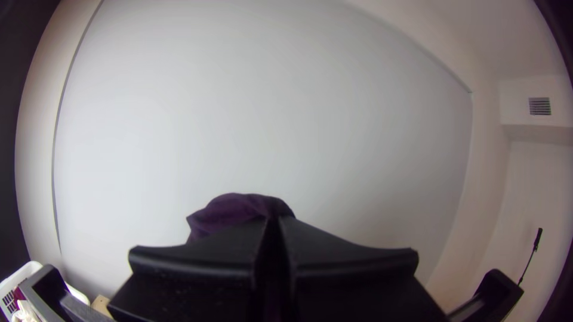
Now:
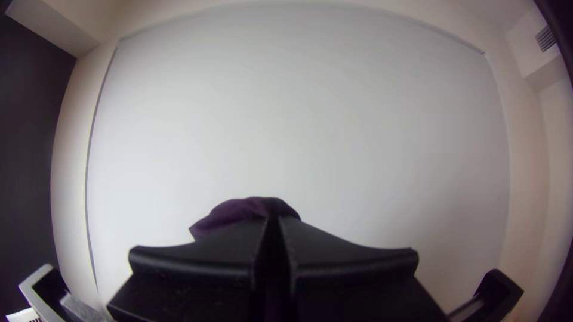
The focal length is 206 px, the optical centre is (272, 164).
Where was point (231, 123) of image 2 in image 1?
[221, 98]
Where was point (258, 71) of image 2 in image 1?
[258, 52]
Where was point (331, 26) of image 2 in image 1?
[340, 27]
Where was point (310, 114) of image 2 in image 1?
[297, 108]
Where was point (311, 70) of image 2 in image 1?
[308, 65]
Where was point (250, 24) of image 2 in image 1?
[262, 0]
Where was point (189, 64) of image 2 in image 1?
[188, 24]
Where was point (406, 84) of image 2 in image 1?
[390, 103]
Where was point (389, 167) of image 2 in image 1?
[353, 171]
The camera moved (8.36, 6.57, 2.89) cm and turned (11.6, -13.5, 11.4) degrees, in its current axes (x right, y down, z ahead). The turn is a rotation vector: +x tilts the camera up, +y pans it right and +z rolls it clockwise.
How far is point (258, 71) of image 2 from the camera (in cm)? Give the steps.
Match in image 1: (258, 52)
Lens distortion: too large to triangulate
Depth by eye ≈ 59.1 cm
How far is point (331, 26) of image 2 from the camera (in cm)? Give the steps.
Match in image 1: (340, 27)
Lens distortion: too large to triangulate
Depth by eye ≈ 58.7 cm
